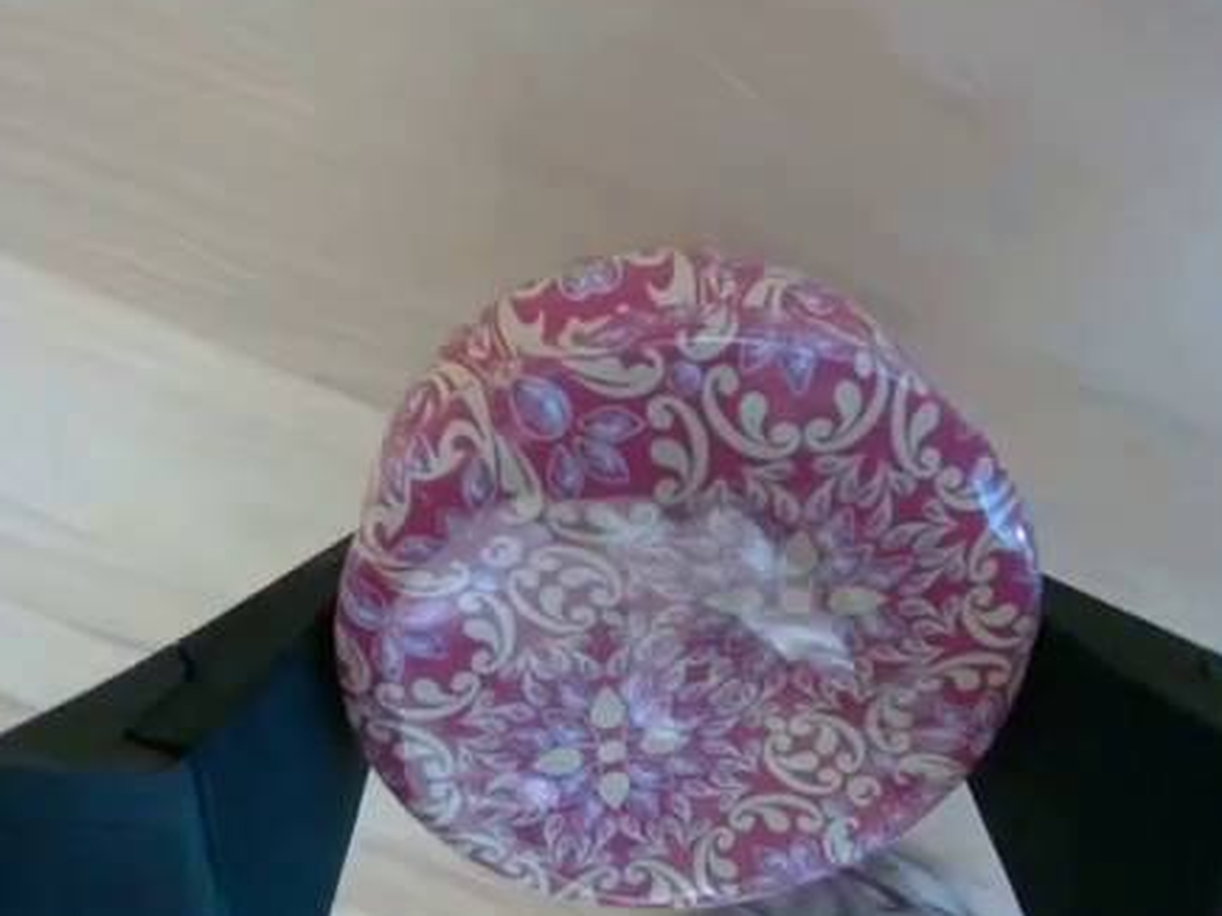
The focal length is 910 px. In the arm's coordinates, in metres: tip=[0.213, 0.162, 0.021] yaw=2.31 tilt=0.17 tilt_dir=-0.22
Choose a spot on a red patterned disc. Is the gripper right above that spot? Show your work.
Red patterned disc: at (684, 580)
Spot straight below the gripper: (668, 572)
Error right in the picture ≈ 0.003 m
Error up in the picture ≈ 0.019 m
Picture right, in the arm's axes = (cos(yaw), sin(yaw)) = (cos(2.31), sin(2.31)) = (-0.674, 0.739)
Picture up, in the arm's axes = (-sin(yaw), cos(yaw)) = (-0.739, -0.674)
Move = error right * picture right + error up * picture up = 0.003 * (-0.674, 0.739) + 0.019 * (-0.739, -0.674) = (-0.016, -0.011) m
Target = tip + move = (0.213, 0.162) + (-0.016, -0.011) = (0.197, 0.151) m
Distance to move = sqrt((-0.016)^2 + (-0.011)^2) = 0.019 m
Lined up (within 0.02 m)? 0.019 < 0.02, so yes
